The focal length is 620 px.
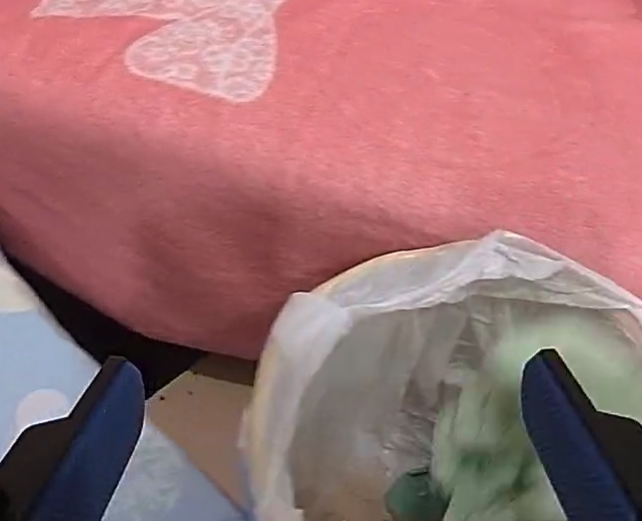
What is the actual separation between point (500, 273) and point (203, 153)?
196 millimetres

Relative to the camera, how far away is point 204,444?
1.744 ft

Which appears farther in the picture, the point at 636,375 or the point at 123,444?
the point at 636,375

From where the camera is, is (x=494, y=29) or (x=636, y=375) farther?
(x=494, y=29)

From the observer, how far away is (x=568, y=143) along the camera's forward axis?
404mm

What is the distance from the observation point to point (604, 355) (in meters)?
0.361

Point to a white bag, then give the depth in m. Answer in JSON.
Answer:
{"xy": [273, 395], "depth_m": 0.288}

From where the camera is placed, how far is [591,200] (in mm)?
373

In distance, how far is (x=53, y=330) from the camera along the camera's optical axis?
1.051 ft

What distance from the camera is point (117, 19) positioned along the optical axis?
1.389 feet

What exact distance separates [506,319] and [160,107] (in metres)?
0.262

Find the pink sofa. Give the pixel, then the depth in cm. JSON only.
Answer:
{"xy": [327, 106], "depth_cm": 39.7}

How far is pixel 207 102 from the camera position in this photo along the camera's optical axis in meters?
0.383

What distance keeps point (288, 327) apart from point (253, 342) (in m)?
0.181

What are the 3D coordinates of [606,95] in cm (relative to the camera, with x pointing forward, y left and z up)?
(44.2, -22.9, 12.8)

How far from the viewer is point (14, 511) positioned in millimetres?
74

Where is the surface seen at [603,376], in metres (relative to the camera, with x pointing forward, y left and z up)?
(0.366, -0.183, -0.079)

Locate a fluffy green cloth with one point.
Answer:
[512, 505]

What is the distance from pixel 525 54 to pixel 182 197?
29.7 cm

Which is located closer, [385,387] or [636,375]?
[636,375]
